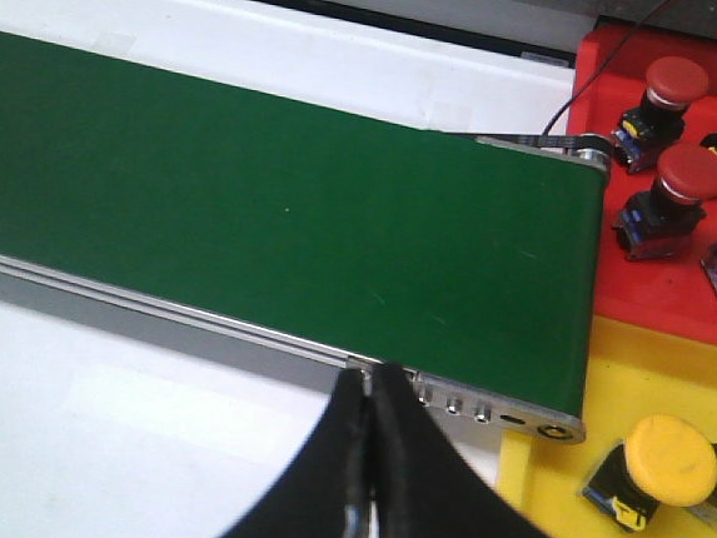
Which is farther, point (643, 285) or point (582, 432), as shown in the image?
point (643, 285)

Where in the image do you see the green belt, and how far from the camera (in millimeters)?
(280, 199), 340 millimeters

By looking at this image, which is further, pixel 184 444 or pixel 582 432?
pixel 184 444

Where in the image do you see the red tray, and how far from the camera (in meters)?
(682, 288), 0.392 meters

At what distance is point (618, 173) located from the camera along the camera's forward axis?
1.442 ft

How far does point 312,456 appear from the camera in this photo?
0.083m

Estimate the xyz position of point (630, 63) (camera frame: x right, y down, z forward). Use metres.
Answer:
(0.211, -0.160, 0.474)

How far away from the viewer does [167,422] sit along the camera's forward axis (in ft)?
1.142

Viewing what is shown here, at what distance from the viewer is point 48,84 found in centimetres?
38.0

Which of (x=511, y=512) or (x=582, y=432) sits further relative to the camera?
(x=582, y=432)

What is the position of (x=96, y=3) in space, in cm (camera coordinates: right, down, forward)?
(-22.3, -22.7, 52.5)

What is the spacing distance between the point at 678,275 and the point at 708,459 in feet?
0.541

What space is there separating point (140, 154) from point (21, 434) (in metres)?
0.166

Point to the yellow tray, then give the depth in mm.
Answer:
(670,362), 355 mm

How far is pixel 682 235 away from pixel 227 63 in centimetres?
35.5

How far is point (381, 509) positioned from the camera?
0.297 feet

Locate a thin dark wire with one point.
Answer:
[583, 89]

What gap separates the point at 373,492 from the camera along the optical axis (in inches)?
3.66

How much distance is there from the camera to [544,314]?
0.307m

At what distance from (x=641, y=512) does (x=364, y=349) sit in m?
0.147

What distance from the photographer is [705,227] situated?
1.367 feet
